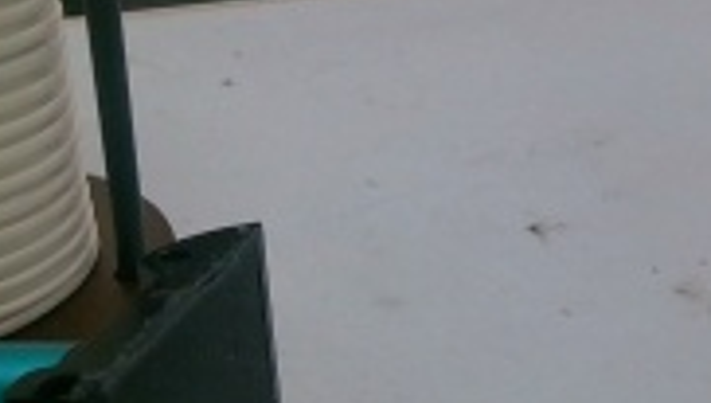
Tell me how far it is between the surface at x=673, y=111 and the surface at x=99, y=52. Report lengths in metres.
~0.246 m.

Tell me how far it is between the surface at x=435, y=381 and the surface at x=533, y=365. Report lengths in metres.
~0.025 m.

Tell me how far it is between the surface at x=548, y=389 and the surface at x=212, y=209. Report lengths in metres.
~0.121 m.

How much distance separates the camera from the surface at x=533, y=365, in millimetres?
~200 mm.

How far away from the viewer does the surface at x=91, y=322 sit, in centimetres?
~20.0 cm.

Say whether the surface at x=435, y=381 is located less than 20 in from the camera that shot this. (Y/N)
Y.

